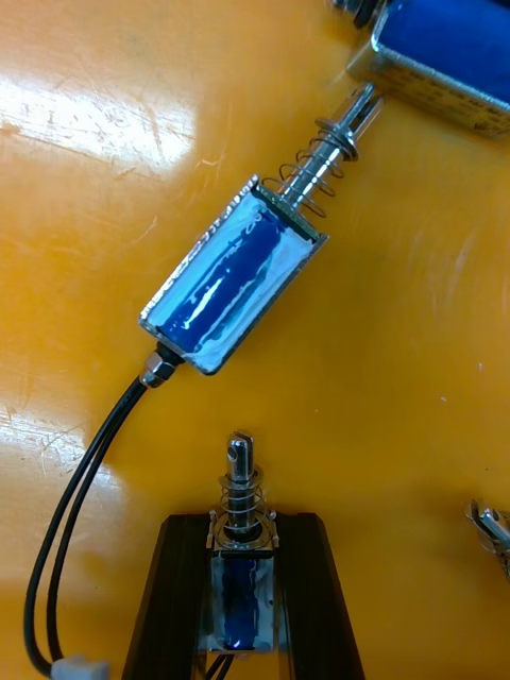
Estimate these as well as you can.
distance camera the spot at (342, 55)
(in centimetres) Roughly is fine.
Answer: 7cm
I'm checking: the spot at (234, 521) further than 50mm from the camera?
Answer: yes
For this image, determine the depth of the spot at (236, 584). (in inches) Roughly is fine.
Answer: 3in
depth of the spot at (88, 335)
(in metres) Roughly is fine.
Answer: 0.08m
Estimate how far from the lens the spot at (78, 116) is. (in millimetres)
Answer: 72mm
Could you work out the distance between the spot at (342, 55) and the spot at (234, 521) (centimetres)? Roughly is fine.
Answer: 9cm
